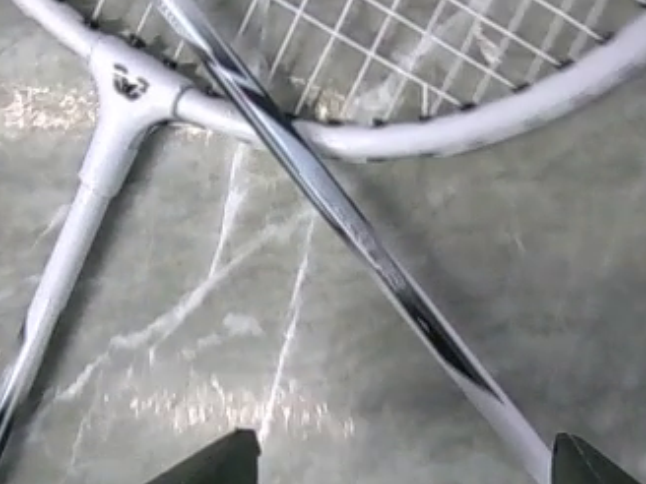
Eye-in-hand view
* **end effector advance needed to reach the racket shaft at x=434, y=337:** 3 cm
